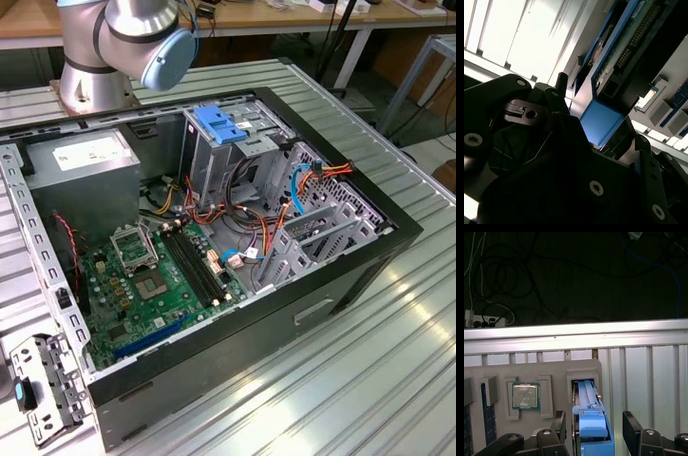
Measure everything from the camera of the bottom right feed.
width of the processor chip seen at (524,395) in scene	3.6 cm
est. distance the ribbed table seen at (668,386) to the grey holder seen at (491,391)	25.0 cm
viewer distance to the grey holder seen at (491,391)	24.1 cm
